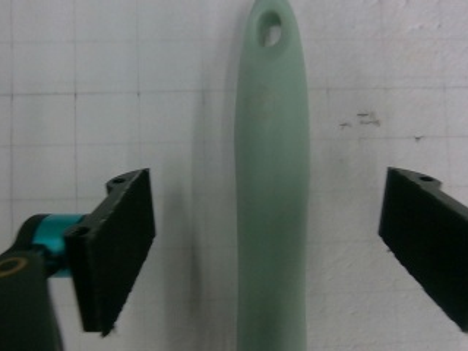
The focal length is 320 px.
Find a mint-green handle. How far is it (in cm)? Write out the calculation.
Pixel: (271, 129)
Opposite edges: (237, 175), (307, 175)
Apparent size = 307 - 237 = 70 px
Physical size ≈ 2.3 cm
Distance = focal length · physical size / apparent size = 320 · 2.3 / 70 = 10.5 cm
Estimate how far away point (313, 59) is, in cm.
12.3
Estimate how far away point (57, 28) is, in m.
0.120
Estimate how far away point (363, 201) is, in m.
0.122
